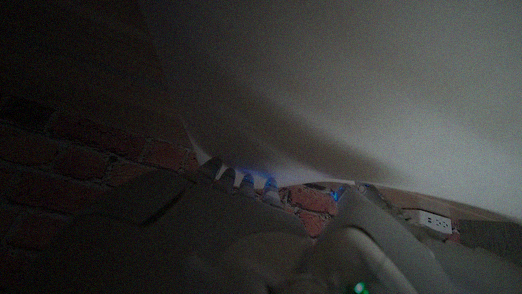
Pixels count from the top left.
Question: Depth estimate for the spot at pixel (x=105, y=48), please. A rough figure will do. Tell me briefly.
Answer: About 8 inches from the camera.

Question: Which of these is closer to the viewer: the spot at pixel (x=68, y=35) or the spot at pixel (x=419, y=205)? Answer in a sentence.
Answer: That's the spot at pixel (x=68, y=35).

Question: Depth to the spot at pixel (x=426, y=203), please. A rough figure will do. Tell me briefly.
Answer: Roughly 20 inches.

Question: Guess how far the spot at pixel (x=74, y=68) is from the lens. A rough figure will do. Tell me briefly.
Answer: Around 10 inches.

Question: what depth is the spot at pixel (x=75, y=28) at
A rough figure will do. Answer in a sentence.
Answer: It's roughly 7 inches from the lens.

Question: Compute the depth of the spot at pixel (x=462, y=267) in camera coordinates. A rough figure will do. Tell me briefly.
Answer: 5 inches from the camera.

